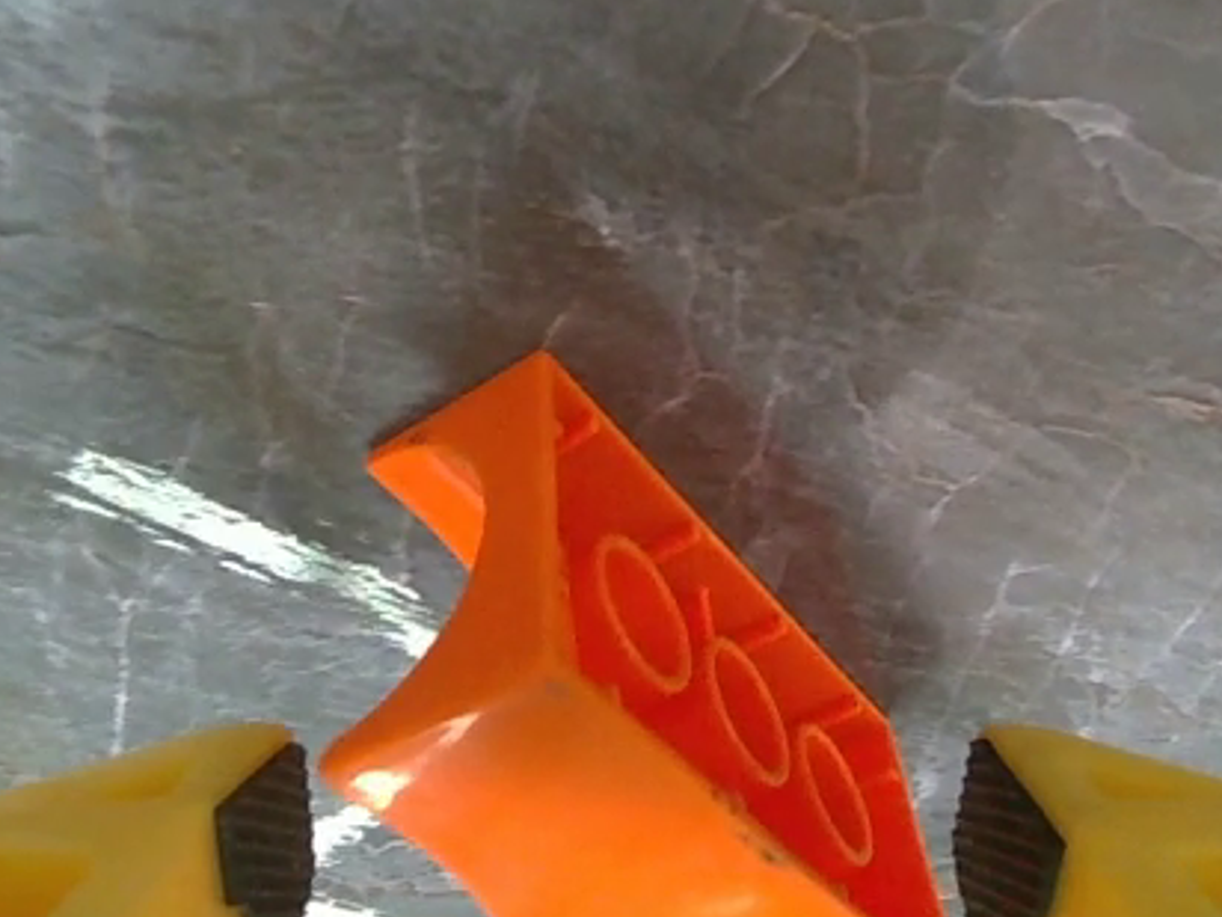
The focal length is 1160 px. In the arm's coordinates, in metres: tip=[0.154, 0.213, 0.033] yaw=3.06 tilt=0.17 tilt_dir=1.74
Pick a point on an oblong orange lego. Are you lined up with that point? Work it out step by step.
Oblong orange lego: pixel (633, 758)
Spot straight below the gripper: (633, 776)
Error right in the picture ≈ 0.000 m
Error up in the picture ≈ 0.017 m
Picture right, in the arm's axes = (cos(yaw), sin(yaw)) = (cos(3.06), sin(3.06)) = (-0.997, 0.082)
Picture up, in the arm's axes = (-sin(yaw), cos(yaw)) = (-0.082, -0.997)
Move = error right * picture right + error up * picture up = 0.000 * (-0.997, 0.082) + 0.017 * (-0.082, -0.997) = (-0.001, -0.017) m
New position = tip + move = (0.154, 0.213) + (-0.001, -0.017) = (0.153, 0.196) m
Length of the move = sqrt((-0.001)^2 + (-0.017)^2) = 0.017 m
Lined up (within 0.02 m)? 0.017 < 0.02, so yes
